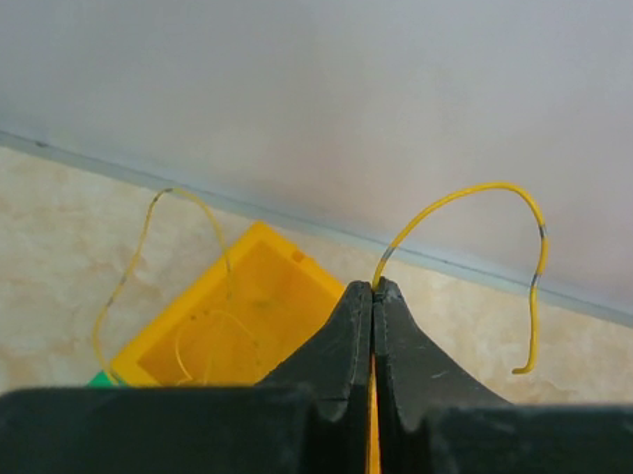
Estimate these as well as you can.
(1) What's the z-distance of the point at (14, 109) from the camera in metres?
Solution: approximately 0.419 meters
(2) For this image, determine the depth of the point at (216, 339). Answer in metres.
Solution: approximately 0.380 meters
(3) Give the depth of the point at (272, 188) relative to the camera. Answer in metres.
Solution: approximately 0.426 meters
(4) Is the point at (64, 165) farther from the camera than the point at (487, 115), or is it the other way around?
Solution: the point at (64, 165)
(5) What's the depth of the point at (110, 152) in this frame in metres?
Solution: approximately 0.439 meters
